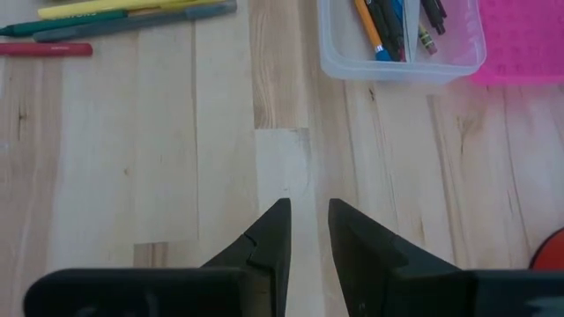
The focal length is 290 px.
<question>Looking through the wrist camera, on which side of the gripper would you not find the green pen at column 22, row 30: right or left?</question>
<answer>right</answer>
<question>If this photo were rotated 90 degrees counterclockwise, would the grey pen at column 129, row 23 be below or above the red pen at column 32, row 49?</question>
<answer>above</answer>
<question>Listing the grey pen at column 129, row 23 and the green pen at column 22, row 30 by position from left to right, someone accidentally reversed the order. Which ended up first, the grey pen at column 129, row 23 or the green pen at column 22, row 30?</question>
<answer>the grey pen</answer>
<question>To retreat from the red pen at column 32, row 49, should a gripper at the image's centre head left or right in the picture?</question>
<answer>right</answer>
